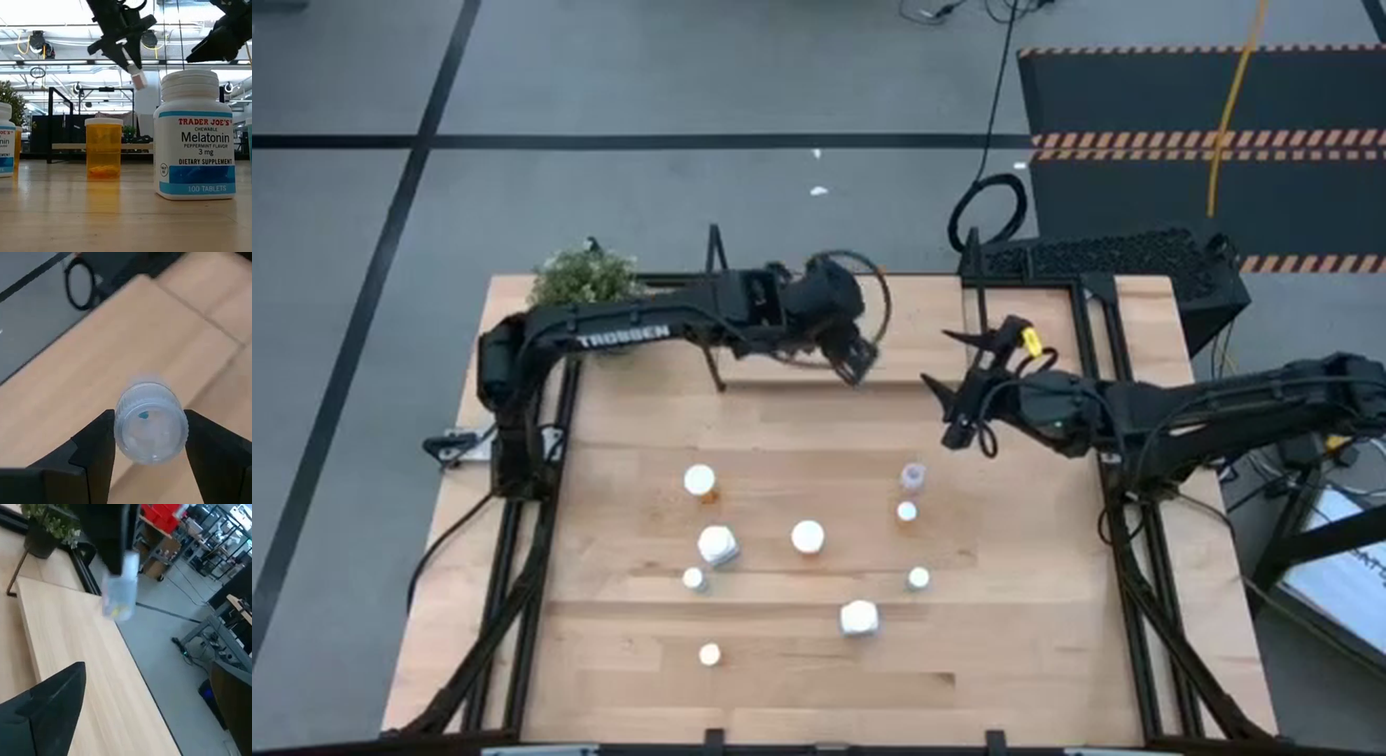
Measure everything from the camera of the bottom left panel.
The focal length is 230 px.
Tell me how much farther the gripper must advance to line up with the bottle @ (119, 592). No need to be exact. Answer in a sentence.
Projected onto the approach axis, the distance from the fingertips to the bottle @ (119, 592) comes to 4 inches.
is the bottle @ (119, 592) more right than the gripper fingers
no
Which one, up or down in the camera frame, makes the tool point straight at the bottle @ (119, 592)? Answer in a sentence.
In the camera picture, the vertical way to aim at the bottle @ (119, 592) is up.
